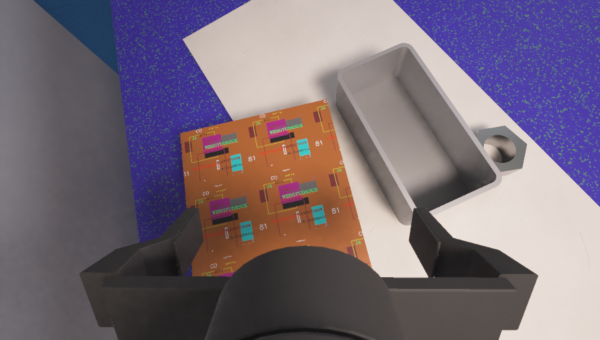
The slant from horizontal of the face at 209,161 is 0°.
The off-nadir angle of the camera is 18°.
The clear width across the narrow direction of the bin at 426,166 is 0.06m.
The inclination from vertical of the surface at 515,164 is 90°.
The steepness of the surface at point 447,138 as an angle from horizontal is 90°.
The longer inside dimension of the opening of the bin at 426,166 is 0.13m.
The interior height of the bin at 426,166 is 0.04m.
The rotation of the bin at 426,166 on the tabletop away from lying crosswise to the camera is 66°.
